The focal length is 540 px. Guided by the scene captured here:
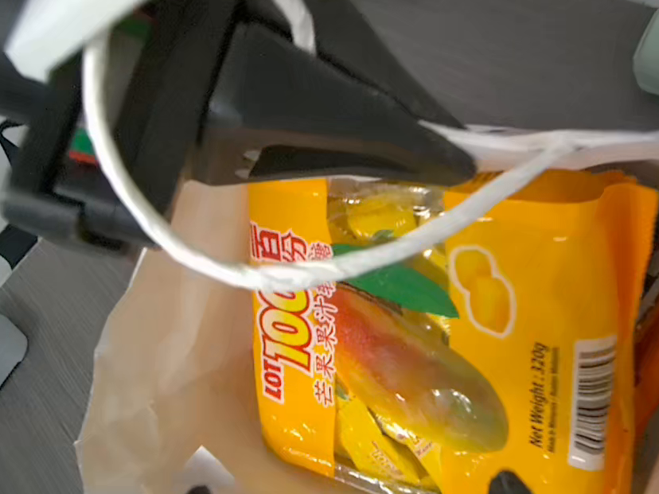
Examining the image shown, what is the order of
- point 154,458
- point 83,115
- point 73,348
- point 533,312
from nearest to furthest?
point 83,115, point 533,312, point 154,458, point 73,348

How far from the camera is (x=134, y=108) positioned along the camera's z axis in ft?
0.346

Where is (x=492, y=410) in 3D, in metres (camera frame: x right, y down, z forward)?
(0.061, 0.057, 0.204)

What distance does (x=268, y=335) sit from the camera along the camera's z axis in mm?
249

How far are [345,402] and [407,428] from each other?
30 mm

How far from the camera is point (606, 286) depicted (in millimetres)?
176

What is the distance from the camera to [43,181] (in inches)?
4.01

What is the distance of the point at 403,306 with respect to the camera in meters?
0.212

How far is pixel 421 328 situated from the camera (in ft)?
0.692

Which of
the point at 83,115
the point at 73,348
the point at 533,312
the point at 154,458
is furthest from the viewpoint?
the point at 73,348

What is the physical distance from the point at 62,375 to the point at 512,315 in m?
0.472

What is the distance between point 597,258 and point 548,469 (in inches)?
3.01

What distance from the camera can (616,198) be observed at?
0.169 m

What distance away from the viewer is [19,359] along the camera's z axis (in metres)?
0.556

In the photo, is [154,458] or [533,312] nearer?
[533,312]

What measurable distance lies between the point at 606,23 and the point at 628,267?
36.3 cm

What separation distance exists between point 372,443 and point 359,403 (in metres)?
0.018

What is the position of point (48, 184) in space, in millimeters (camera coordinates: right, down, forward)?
(-53, -12, 103)

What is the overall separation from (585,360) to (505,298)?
0.032 meters

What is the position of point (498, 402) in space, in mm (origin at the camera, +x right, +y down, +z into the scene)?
(63, 53, 202)

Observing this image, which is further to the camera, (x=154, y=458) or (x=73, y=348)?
(x=73, y=348)

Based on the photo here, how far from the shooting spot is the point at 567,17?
46.7cm
